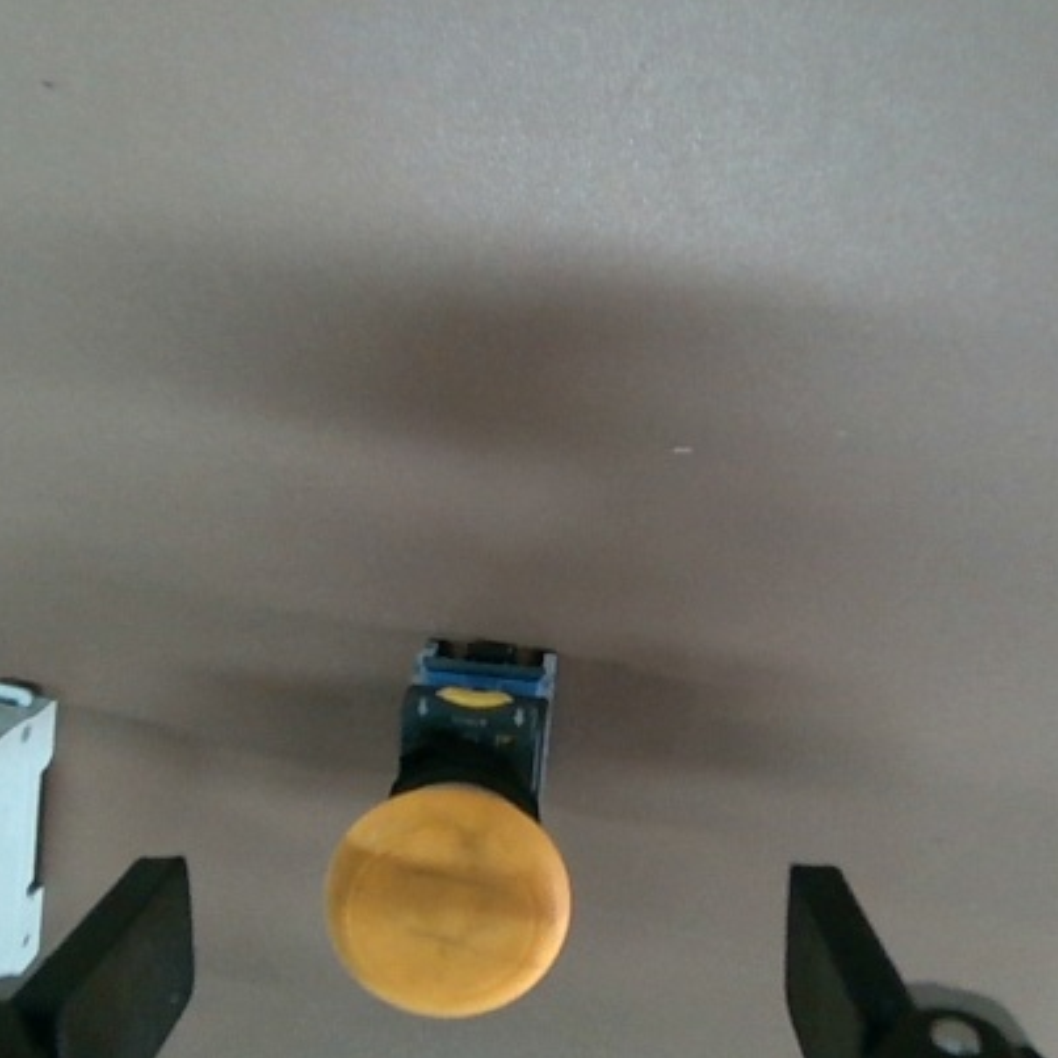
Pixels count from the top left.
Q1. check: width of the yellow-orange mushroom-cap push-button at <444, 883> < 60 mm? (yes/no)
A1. yes

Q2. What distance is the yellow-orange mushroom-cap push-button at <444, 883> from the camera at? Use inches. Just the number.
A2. 6.1

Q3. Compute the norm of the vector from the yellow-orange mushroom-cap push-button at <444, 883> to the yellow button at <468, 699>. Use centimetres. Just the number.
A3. 4.5

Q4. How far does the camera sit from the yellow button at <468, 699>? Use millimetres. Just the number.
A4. 195

